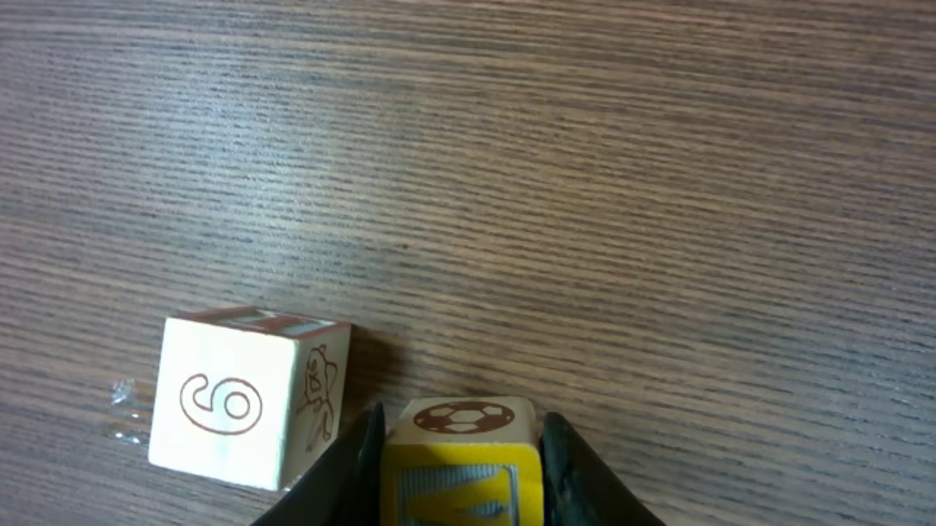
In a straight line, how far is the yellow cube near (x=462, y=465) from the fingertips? 0.6 inches
